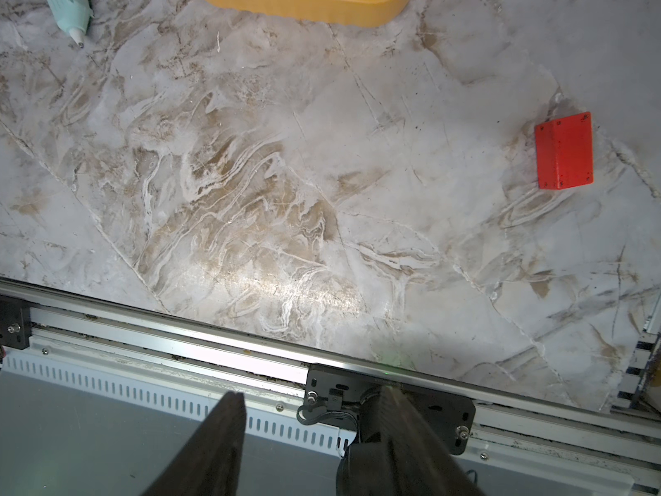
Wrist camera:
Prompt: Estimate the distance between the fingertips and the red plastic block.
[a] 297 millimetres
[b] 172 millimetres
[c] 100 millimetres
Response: a

